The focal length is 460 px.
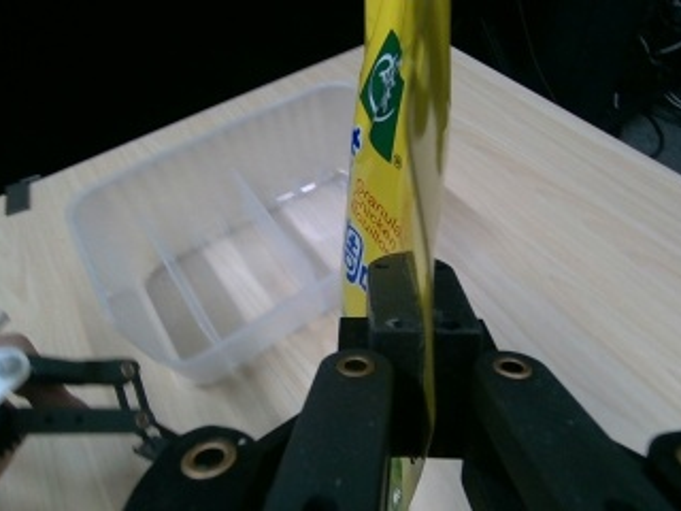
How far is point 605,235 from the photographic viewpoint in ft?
1.22

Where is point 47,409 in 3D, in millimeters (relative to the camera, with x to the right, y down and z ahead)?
(-112, 59, 180)

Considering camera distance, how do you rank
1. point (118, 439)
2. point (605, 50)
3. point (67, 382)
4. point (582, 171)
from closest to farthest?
point (67, 382) < point (118, 439) < point (582, 171) < point (605, 50)

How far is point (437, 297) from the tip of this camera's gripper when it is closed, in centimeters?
2.4

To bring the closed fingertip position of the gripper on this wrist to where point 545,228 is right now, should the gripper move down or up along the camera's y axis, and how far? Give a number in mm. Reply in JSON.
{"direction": "up", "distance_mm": 31}

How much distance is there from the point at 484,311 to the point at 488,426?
0.29 m

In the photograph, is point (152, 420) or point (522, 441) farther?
point (152, 420)

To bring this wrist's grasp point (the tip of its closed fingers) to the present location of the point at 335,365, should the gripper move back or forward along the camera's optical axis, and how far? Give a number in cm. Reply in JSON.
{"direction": "back", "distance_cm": 3.9}

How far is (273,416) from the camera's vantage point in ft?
1.01

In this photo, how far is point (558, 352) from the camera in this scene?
313 mm

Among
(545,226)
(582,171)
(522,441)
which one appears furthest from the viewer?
(582,171)

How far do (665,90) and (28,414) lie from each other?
185.2 centimetres

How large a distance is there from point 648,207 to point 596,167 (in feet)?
0.20

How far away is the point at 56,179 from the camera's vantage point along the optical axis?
48.2 cm

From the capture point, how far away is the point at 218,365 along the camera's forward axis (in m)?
0.29

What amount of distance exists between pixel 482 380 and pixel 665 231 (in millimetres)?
393

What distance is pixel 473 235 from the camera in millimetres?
386

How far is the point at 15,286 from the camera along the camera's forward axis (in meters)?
0.40

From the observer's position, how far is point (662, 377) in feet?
0.97

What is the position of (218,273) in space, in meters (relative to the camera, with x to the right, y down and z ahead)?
(-0.101, 0.015, 0.386)

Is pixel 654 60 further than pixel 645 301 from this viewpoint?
Yes

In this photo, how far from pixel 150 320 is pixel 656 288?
389 millimetres

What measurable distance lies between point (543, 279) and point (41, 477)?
37.1cm

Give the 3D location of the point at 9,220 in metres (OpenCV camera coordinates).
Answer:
(-0.315, -0.033, 0.450)

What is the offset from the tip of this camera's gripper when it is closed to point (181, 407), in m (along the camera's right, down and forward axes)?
(-0.121, 0.095, 0.205)

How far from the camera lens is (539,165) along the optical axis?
433 mm

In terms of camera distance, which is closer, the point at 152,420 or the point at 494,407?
the point at 494,407
